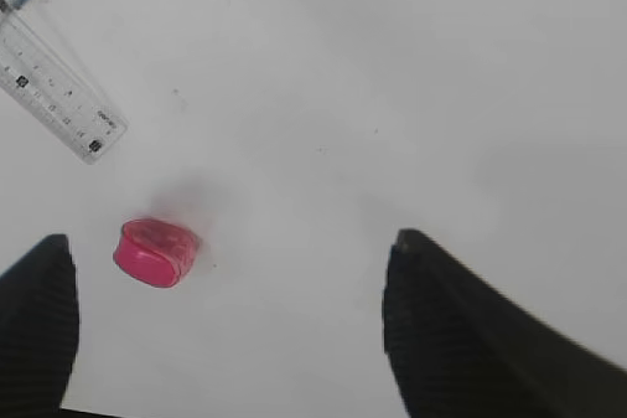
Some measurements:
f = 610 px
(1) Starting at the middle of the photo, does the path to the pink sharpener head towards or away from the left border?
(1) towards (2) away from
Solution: (1) towards
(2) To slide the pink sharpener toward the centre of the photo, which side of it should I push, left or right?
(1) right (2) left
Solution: (2) left
